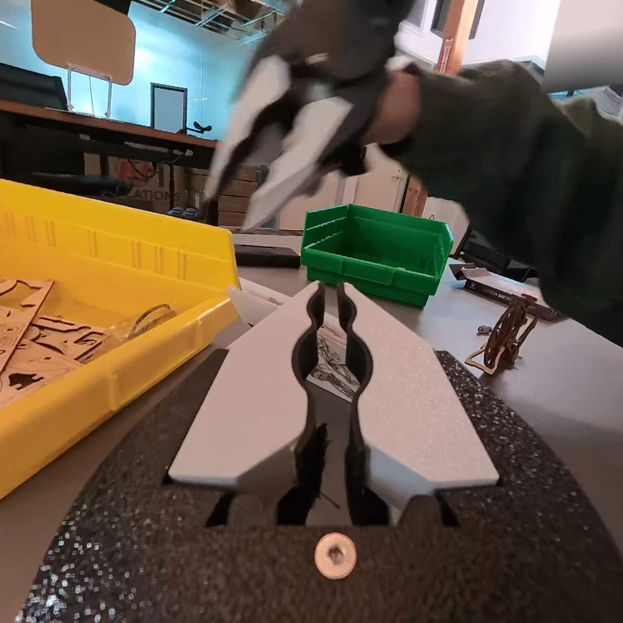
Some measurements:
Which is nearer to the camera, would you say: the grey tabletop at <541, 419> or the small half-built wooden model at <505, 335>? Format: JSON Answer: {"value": "grey tabletop"}
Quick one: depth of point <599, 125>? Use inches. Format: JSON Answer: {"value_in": 9.4}
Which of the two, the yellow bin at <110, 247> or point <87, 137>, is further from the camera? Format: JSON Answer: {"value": "point <87, 137>"}
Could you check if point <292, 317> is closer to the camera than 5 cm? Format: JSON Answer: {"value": false}
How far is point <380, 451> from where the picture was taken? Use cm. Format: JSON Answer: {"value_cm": 6.7}
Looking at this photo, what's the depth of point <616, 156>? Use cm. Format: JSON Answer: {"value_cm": 23.4}
